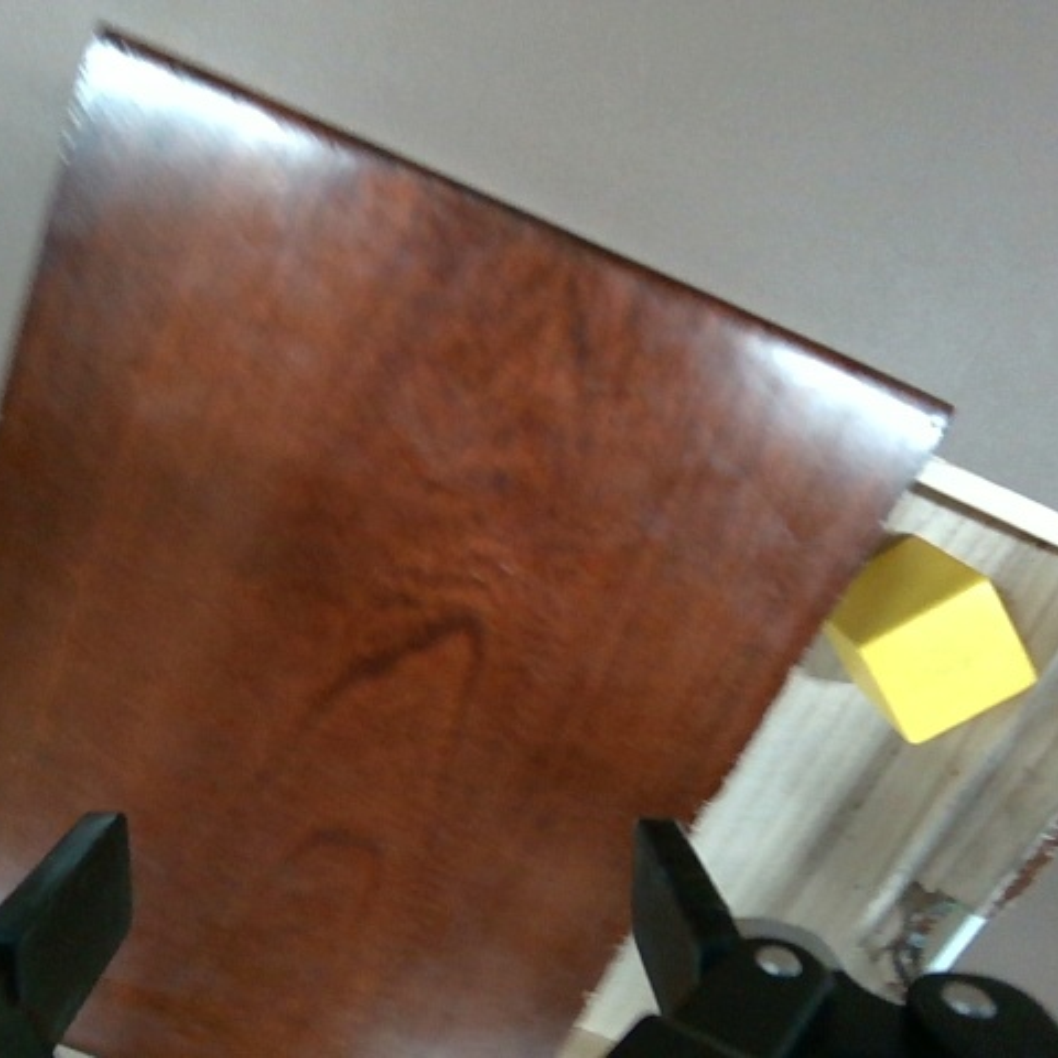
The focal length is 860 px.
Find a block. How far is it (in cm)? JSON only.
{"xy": [931, 638], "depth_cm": 29.8}
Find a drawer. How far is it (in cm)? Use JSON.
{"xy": [867, 792], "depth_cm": 37.2}
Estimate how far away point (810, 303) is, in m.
0.43
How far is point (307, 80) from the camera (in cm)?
41.8
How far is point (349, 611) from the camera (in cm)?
26.8
